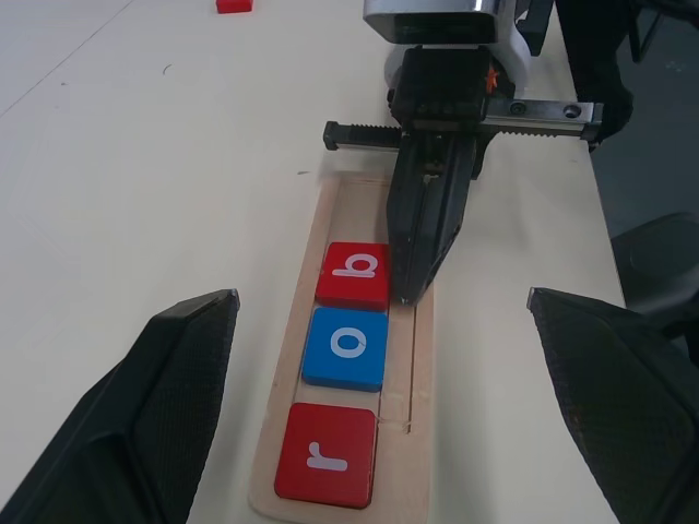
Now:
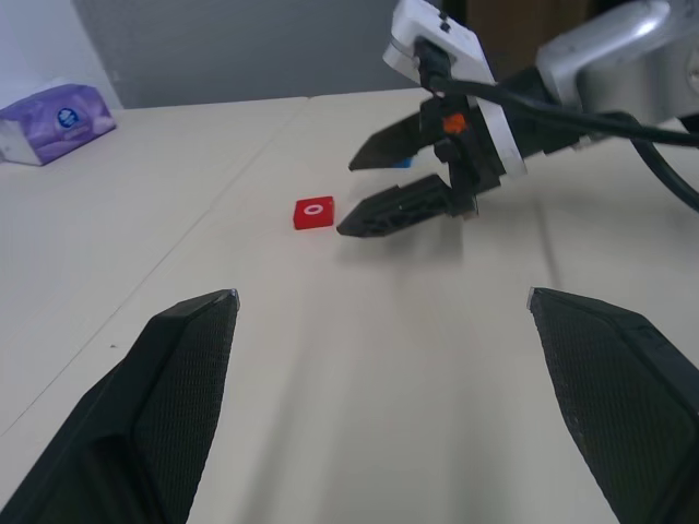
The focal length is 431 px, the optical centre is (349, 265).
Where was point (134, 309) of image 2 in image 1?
[73, 77]
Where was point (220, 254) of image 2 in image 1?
[156, 37]
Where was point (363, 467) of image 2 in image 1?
[283, 174]
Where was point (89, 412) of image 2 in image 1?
on the gripper
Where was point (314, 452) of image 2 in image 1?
[244, 167]
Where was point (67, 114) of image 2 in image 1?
out of view
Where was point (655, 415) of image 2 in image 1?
on the gripper
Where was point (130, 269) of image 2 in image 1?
[63, 46]
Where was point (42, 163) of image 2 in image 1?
out of view
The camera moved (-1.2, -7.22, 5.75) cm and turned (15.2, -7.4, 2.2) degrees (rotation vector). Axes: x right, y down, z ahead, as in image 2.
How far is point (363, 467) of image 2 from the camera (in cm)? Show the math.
In image 1: (283, 174)
Lens distortion: small
With the camera's turn undone = (283, 174) rotated by (-15.2, 7.4, -2.2) degrees = (339, 292)
Disparity in y = 292 - 467 = -175 px
Pixels from centre = 292 - 265 = 27 px
Depth = (focal length * move down - pixels from centre * move ahead) / disparity = (431 * (-7.22) - 27 * 5.75) / (-175) = (-3111.82 - 155.25) / (-175) = -3267.07 / (-175) = 18.7 cm
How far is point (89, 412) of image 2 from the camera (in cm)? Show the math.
In image 1: it moves with the camera, so can't triangulate
Depth ~ 6.0 cm
